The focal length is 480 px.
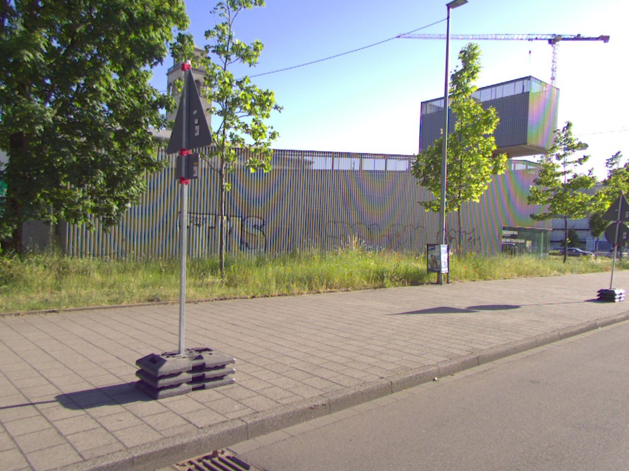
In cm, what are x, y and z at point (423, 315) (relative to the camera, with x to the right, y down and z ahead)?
(204, 147, 952)

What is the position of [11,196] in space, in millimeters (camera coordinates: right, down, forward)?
(-6681, -845, 10007)

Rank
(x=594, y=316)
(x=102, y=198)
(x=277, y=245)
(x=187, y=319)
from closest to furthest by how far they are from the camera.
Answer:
1. (x=187, y=319)
2. (x=594, y=316)
3. (x=102, y=198)
4. (x=277, y=245)

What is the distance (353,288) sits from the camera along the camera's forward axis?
43.6ft

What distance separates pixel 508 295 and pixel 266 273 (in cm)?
642

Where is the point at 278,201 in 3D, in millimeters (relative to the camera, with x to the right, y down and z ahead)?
(-1727, -1510, 22601)

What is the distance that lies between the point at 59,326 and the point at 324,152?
1910 cm

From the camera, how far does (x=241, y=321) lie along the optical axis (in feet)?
25.4

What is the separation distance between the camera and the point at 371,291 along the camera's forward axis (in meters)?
12.9

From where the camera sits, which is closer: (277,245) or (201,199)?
(201,199)

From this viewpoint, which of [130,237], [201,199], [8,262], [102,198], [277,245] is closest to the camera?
[8,262]

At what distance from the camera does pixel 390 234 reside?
27915 mm

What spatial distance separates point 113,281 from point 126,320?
383 cm

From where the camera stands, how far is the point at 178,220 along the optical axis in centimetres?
1922

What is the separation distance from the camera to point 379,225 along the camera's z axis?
27291 millimetres

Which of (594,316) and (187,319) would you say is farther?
(594,316)

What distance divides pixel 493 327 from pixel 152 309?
5933 millimetres

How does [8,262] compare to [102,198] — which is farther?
[102,198]

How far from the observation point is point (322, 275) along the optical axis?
12.9 meters

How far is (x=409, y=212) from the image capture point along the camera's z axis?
2900 centimetres

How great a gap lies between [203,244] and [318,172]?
719cm

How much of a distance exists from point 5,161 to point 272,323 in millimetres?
6972

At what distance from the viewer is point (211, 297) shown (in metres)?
10.0
